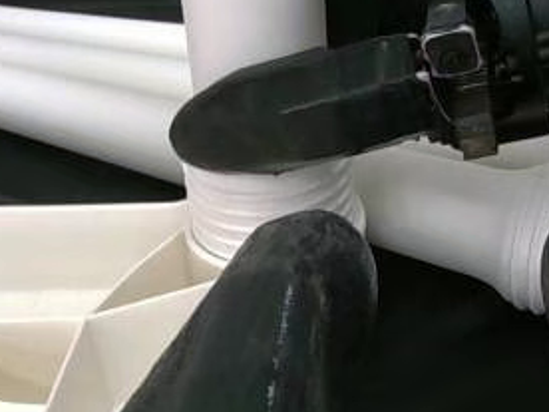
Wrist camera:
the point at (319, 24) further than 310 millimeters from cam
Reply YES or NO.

NO

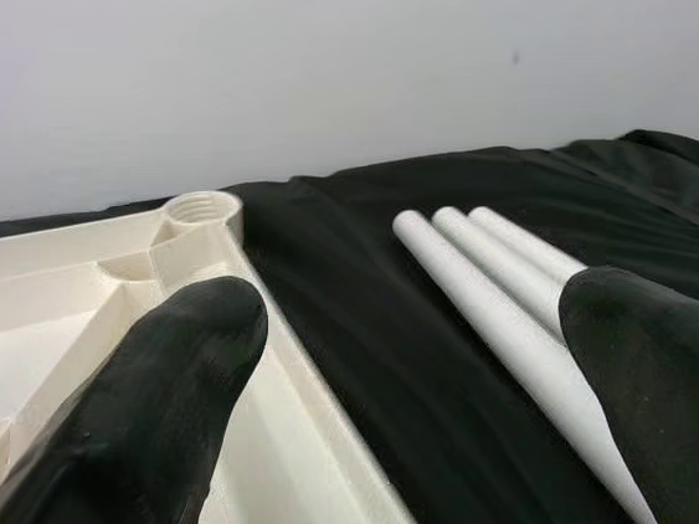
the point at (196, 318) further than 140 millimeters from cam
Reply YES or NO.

NO

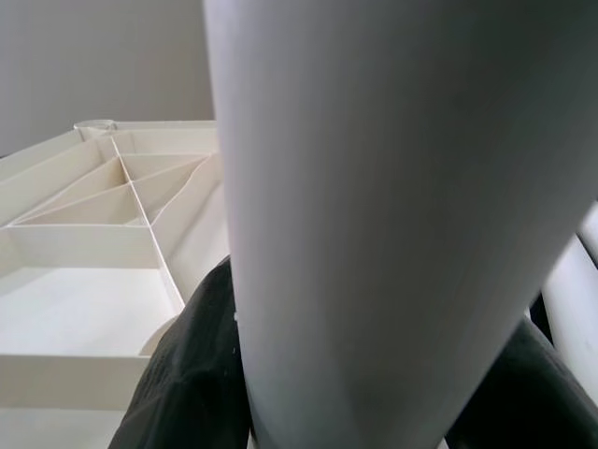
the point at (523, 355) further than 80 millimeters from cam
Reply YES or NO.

NO

